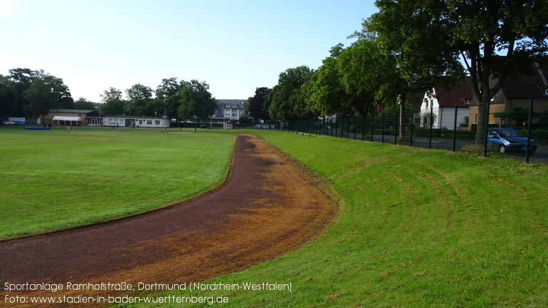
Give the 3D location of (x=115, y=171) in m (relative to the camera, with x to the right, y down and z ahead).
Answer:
(-9.47, 1.05, 21.09)

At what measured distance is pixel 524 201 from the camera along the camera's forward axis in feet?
28.0

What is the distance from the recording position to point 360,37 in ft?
108

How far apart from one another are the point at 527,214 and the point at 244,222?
7733 mm

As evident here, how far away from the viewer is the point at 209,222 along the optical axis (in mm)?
11812

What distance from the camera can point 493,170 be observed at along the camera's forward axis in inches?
452

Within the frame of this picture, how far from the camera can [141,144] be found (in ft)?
142

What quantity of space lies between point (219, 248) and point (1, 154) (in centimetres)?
2653

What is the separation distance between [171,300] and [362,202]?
9.27m

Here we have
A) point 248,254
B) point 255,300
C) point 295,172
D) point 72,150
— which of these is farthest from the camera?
point 72,150

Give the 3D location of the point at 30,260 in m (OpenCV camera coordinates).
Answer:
(-5.67, 2.49, 8.26)

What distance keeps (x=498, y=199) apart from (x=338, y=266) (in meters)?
5.44

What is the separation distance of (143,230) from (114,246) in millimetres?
1498

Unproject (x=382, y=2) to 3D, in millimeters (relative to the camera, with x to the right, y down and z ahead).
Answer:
(5778, -8106, 18891)

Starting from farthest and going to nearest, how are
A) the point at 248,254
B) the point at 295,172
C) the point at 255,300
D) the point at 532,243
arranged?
the point at 295,172, the point at 248,254, the point at 532,243, the point at 255,300

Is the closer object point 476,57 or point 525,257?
point 525,257

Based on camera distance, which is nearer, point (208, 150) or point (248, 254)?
point (248, 254)

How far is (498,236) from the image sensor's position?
277 inches

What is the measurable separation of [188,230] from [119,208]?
3.83m

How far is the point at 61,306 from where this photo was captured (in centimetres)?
613

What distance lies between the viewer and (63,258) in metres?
8.42

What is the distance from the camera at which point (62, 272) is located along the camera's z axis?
24.9 feet

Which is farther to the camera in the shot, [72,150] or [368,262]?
[72,150]
